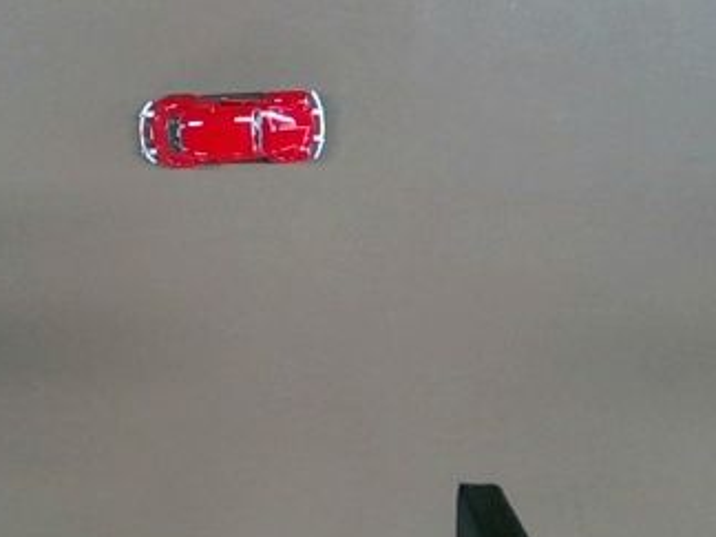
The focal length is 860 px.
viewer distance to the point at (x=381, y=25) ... 54 cm
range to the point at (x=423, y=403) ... 61 cm
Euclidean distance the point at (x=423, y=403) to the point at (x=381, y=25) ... 26 cm
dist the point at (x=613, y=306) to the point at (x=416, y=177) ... 16 cm
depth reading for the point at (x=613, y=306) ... 61 cm
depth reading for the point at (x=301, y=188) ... 56 cm
